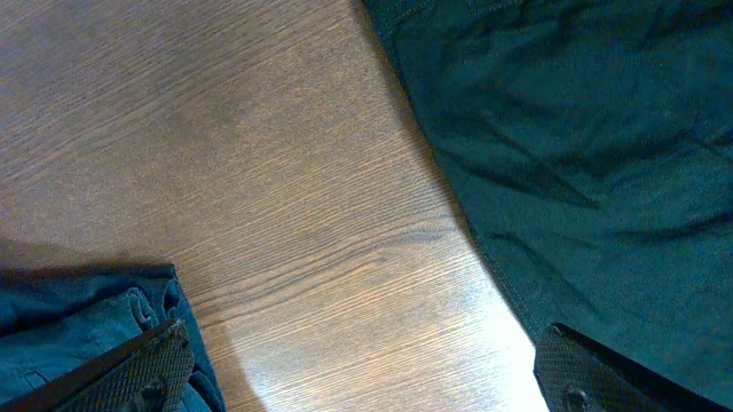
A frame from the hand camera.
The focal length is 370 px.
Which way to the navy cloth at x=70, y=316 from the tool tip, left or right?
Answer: Left.
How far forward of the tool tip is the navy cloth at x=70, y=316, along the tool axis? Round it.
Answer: Approximately 0.17 metres.
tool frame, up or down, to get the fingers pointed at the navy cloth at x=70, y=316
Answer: Down.
